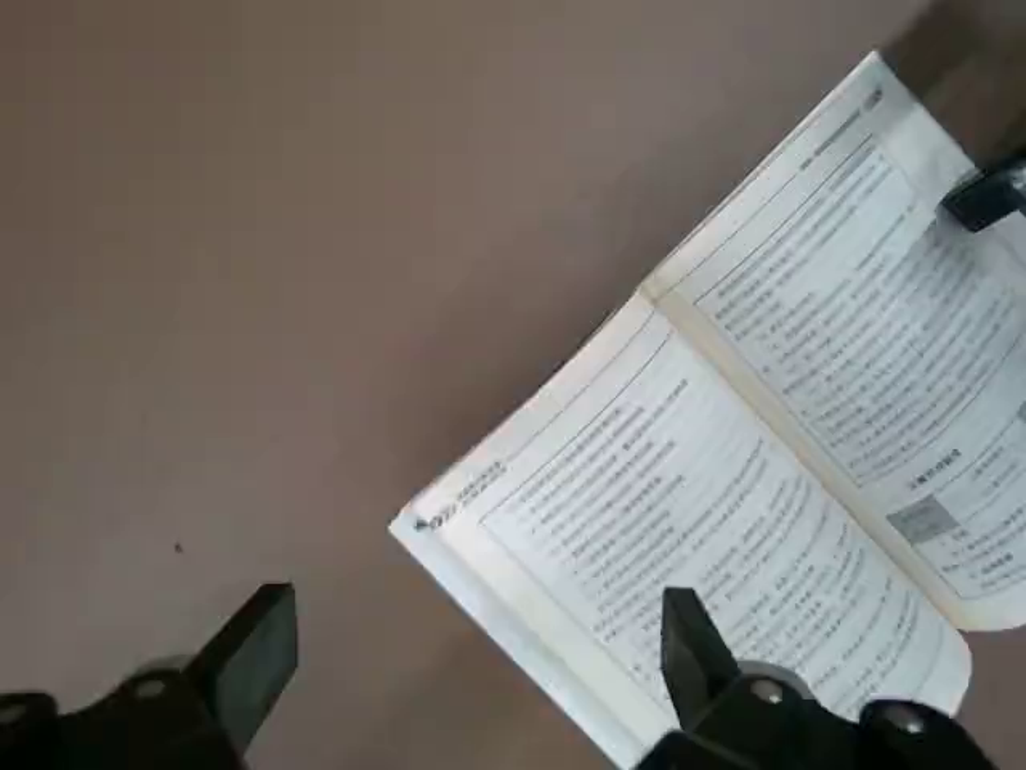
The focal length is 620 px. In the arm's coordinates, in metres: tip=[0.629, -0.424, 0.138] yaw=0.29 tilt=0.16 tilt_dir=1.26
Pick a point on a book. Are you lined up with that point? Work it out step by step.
Book: at (786, 437)
Where the gripper would land: (477, 513)
Error right in the picture ≈ 0.147 m
Error up in the picture ≈ 0.030 m
Picture right, in the arm's axes = (cos(yaw), sin(yaw)) = (cos(0.29), sin(0.29)) = (0.958, 0.286)
Picture up, in the arm's axes = (-sin(yaw), cos(yaw)) = (-0.286, 0.958)
Move = error right * picture right + error up * picture up = 0.147 * (0.958, 0.286) + 0.030 * (-0.286, 0.958) = (0.132, 0.071) m
New position = tip + move = (0.629, -0.424) + (0.132, 0.071) = (0.761, -0.353) m
Length of the move = sqrt(0.132^2 + 0.071^2) = 0.150 m
Lined up (within 0.02 m)? 0.150 >= 0.02, so no
